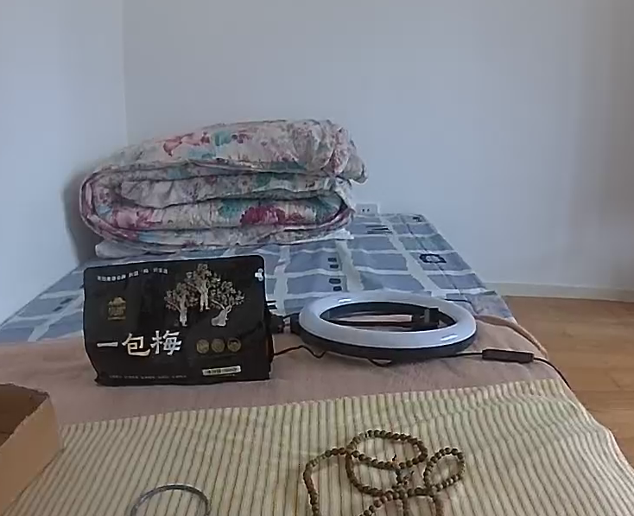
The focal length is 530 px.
how much further back is the spot at (630,149) compared to the spot at (27,180)
No need to be exact. Reply in plain English.
Depth difference is 2 ft.
What is the depth value of the spot at (102,56)? No need to be exact. Reply in plain English.
Roughly 5 ft.
Please compute the straight-line distance between the spot at (131,211) and the spot at (453,295). No need to be exact. Reply in plain English.
Approximately 3 ft.
Check whether the distance from the camera to the spot at (131,211) exceeds 2.3 ft. (yes/no)
yes
Say whether the spot at (449,38) sits closer to the lens than the spot at (453,295) does. (yes/no)
no
Quick check: how far is the spot at (630,149) from the spot at (102,56)? No need to be exact. Reply in plain English.
6 ft
